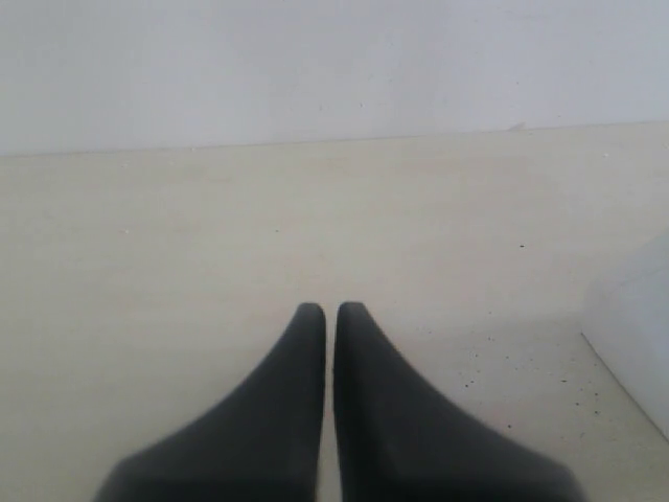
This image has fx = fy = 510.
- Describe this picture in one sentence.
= Two dark gripper fingers point out over a mostly bare, pale surface, with a whitish object partly in view at the right edge and a pale wall-like area along the top.
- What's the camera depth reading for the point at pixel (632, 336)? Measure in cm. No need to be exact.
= 30
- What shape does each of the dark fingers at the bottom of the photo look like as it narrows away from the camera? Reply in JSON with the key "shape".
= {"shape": "tapered wedge"}
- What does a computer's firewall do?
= A firewall monitors network traffic and blocks connections that its rules don't allow.
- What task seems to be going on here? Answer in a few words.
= Unclear; nothing is being gripped
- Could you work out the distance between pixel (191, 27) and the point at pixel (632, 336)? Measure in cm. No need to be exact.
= 52
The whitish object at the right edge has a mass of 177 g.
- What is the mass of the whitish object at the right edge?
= The whitish object at the right edge has a mass of 177 g.
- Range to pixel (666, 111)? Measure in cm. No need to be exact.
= 68
